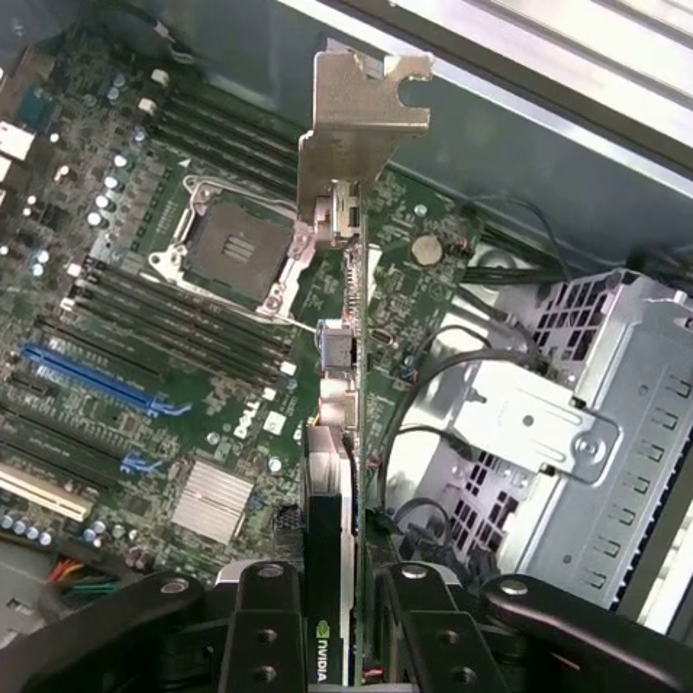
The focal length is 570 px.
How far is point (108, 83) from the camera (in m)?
0.372
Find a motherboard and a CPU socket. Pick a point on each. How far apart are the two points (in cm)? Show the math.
Motherboard: pixel (123, 406), depth ≈ 37.7 cm
CPU socket: pixel (239, 252), depth ≈ 37.4 cm
Difference across the image ≈ 12.7 cm
Depth difference = 37.7 − 37.4 = 0.3 cm
Total distance = √(difference across the image² + depth difference²) = √(12.7² + 0.3²) = 12.7 cm
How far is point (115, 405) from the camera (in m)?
0.376
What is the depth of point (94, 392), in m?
0.376
